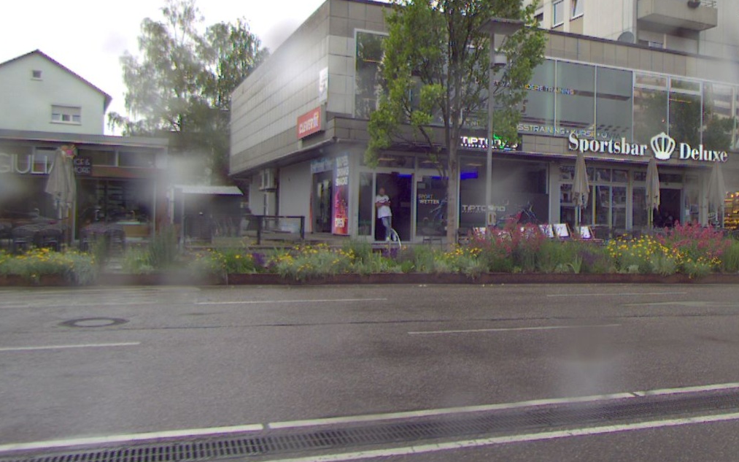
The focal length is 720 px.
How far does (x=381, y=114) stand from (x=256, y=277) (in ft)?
25.7

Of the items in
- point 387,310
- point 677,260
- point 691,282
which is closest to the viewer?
point 387,310

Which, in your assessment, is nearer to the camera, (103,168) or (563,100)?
(563,100)

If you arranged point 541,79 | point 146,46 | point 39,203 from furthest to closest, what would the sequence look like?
point 146,46 > point 39,203 > point 541,79

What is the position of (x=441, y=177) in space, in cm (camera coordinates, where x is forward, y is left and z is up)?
(2138, -220, 154)

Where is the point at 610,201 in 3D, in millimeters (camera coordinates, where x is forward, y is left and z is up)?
(34158, -11877, 1415)

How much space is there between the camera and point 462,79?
69.8 ft

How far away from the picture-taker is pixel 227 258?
46.7 feet

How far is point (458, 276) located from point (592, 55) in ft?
53.3

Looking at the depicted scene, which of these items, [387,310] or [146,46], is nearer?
[387,310]

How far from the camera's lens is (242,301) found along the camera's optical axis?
1120 centimetres

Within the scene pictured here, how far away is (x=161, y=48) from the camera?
227 feet

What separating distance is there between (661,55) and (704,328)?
22416mm

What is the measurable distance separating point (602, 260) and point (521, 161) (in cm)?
1432

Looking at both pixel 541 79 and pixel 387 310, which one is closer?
pixel 387 310

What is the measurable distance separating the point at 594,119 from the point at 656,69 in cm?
387

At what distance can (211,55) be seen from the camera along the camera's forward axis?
71.4 m

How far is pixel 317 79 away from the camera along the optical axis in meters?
24.4

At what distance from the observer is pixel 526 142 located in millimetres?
25033

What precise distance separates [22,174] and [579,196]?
26.7 m

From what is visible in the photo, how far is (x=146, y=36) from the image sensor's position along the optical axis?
6641 centimetres

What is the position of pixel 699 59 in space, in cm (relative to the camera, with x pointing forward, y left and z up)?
(2874, -1401, 700)

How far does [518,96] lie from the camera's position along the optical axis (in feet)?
85.0
